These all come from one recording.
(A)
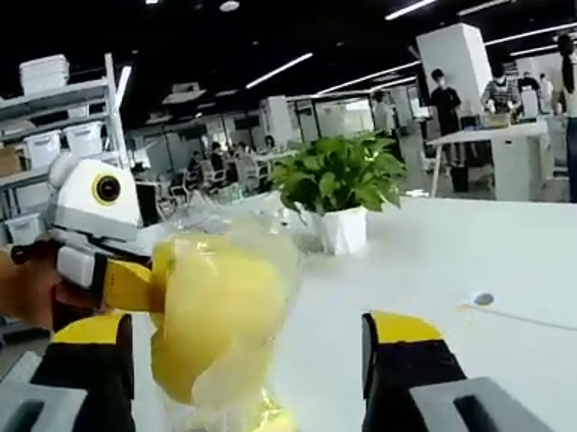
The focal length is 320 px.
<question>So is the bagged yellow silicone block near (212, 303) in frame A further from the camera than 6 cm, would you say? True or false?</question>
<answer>true</answer>
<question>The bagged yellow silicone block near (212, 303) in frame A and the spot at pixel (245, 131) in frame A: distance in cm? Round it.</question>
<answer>599</answer>
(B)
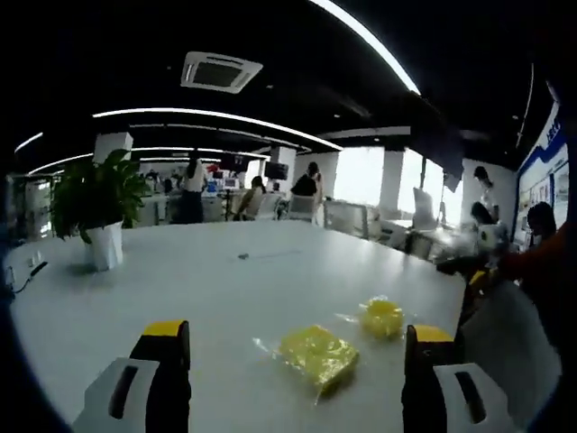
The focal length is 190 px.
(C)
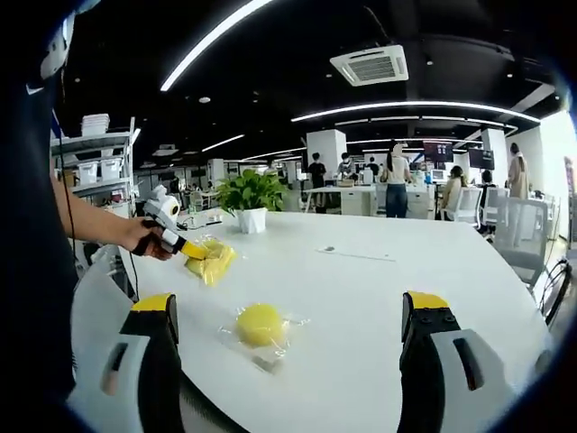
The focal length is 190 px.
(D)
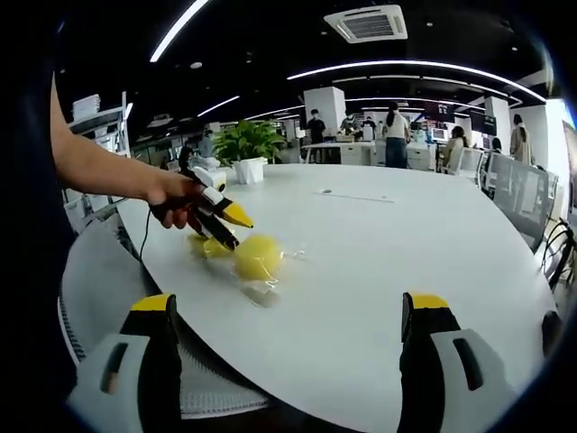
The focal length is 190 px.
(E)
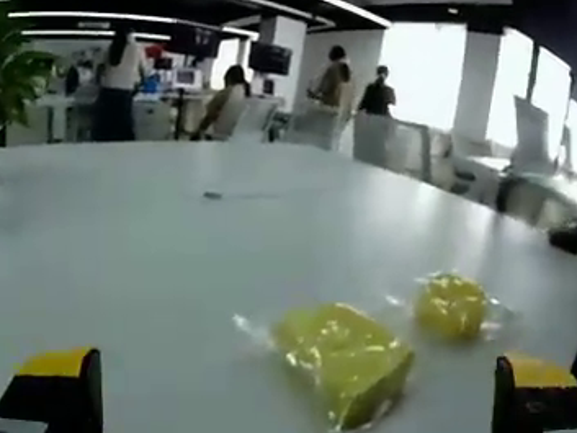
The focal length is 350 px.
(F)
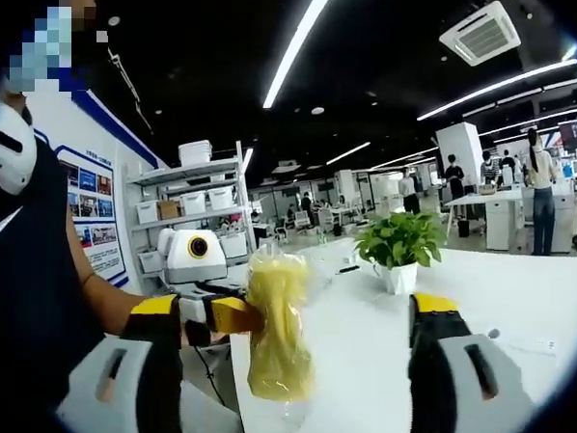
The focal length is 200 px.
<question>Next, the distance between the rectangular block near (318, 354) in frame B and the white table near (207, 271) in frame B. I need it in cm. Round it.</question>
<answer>36</answer>
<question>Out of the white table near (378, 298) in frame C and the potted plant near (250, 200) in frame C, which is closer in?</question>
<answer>white table</answer>
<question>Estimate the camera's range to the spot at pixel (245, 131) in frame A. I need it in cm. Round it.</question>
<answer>583</answer>
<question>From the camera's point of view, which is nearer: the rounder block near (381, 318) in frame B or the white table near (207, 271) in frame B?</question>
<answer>rounder block</answer>
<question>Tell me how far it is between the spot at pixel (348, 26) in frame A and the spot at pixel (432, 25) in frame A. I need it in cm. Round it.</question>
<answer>163</answer>
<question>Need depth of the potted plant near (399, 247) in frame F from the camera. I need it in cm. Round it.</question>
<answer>58</answer>
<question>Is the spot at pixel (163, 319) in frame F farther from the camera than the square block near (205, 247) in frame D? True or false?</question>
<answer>false</answer>
